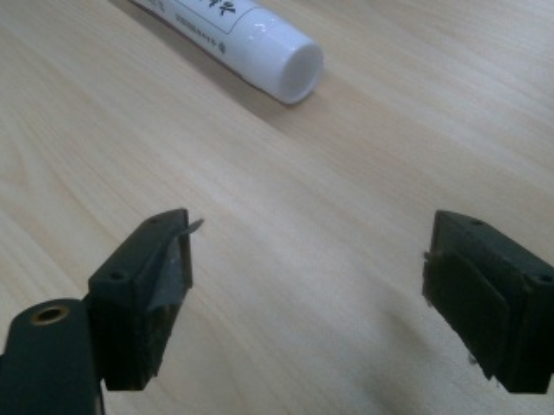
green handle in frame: No
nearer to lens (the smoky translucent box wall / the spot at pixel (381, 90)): Can't see any smoky translucent box wall
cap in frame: Yes
